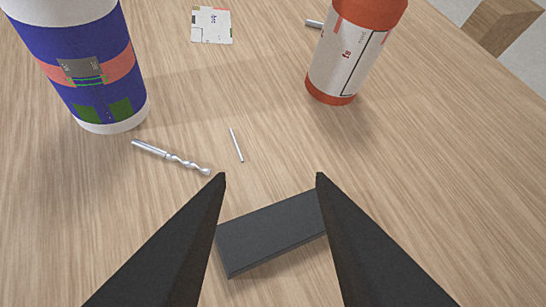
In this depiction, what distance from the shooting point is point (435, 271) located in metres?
0.24

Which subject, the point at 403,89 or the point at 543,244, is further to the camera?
the point at 403,89

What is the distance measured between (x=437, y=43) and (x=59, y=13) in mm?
507

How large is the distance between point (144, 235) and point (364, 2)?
265mm

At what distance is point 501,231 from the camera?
27.0 centimetres

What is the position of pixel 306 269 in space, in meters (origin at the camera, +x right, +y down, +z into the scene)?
(0.027, 0.094, 0.220)

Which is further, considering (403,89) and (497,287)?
(403,89)

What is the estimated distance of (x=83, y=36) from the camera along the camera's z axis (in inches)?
7.03

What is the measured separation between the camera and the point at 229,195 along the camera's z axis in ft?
0.80

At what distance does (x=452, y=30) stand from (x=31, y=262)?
2.135 feet

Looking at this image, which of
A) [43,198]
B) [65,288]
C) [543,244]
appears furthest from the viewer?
[543,244]

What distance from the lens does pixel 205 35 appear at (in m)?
0.36

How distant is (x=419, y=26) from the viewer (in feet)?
1.56

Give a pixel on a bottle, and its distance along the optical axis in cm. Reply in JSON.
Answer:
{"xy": [85, 59], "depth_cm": 19.1}

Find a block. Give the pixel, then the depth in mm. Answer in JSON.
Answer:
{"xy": [269, 233], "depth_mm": 208}

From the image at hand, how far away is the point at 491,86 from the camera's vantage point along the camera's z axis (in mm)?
410

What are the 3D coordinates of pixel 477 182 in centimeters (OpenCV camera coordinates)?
(22.6, 3.3, 30.0)

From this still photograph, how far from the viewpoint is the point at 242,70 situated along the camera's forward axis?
33.8 centimetres

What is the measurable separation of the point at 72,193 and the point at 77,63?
0.342 ft

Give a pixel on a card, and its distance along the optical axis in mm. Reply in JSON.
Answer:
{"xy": [211, 25], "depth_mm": 377}
